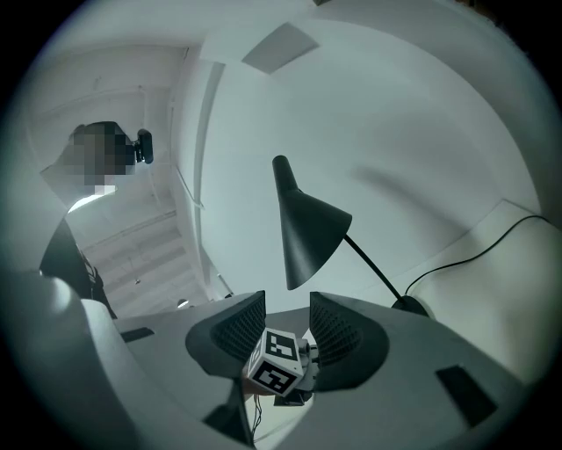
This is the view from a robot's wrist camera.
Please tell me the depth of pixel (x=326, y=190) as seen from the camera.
40.4 centimeters

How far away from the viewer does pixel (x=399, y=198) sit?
27.9 centimeters

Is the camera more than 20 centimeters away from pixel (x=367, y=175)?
Yes

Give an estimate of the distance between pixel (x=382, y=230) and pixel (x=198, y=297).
679.8 centimeters

